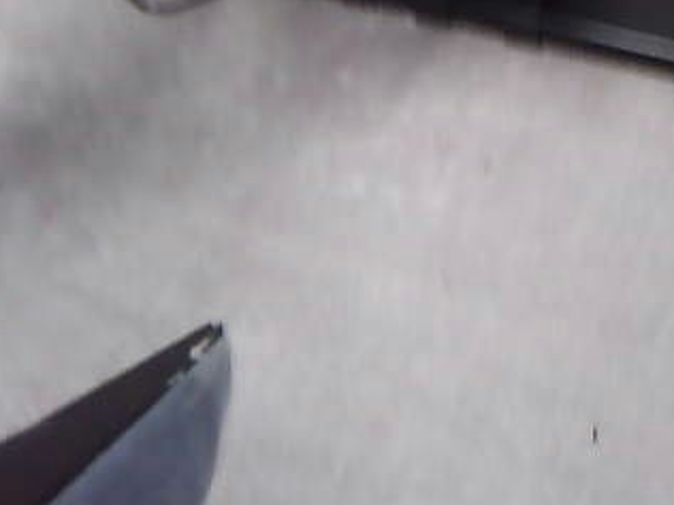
- lens-to-pixel (x=148, y=50) distance: 64.0 cm
- pixel (x=84, y=188) distance from viewpoint: 60.2 cm
- front-most of pixel (x=517, y=503), pixel (x=105, y=263): Pixel (x=517, y=503)
- depth to pixel (x=568, y=120): 53.8 cm
